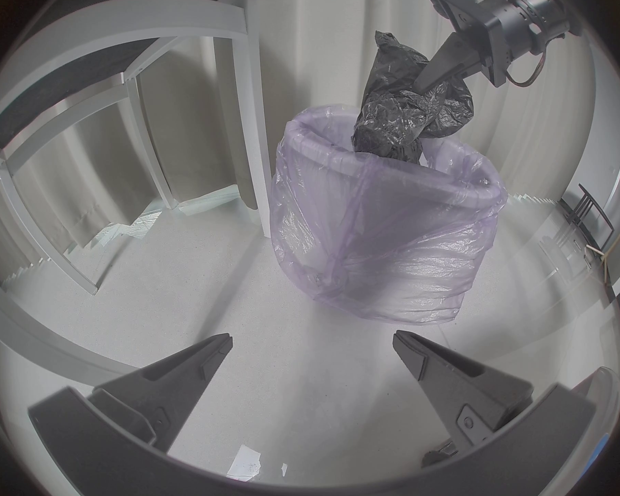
- Could you figure out which of the surface at <247, 172> and the surface at <406, 117> is farther away? Tell me briefly.
- The surface at <247, 172>, I'd say.
- What distance is there between the surface at <170, 165> and the surface at <406, 117>, in m? Roughly is fine. Tell me briefly.
- My estimate is 0.52 metres.
- depth of the surface at <393, 228>
Answer in m. Roughly is fine. Tell me briefly.
- Roughly 0.10 metres.
